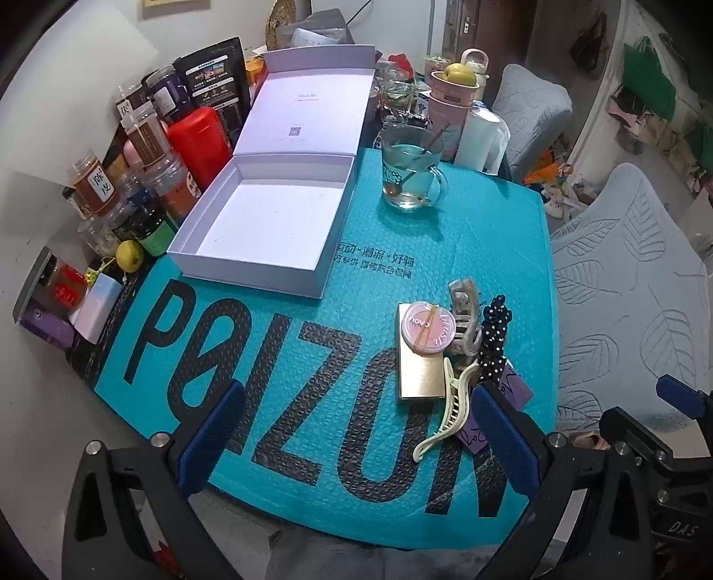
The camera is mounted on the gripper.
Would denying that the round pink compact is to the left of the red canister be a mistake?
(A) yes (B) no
(B) no
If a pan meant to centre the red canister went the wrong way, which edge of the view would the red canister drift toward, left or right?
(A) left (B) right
(A) left
